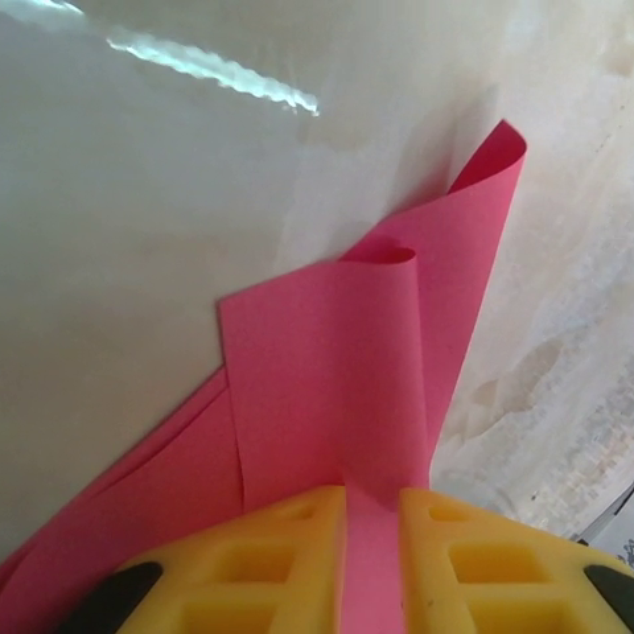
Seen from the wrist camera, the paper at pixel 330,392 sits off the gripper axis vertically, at 3.2 centimetres up.
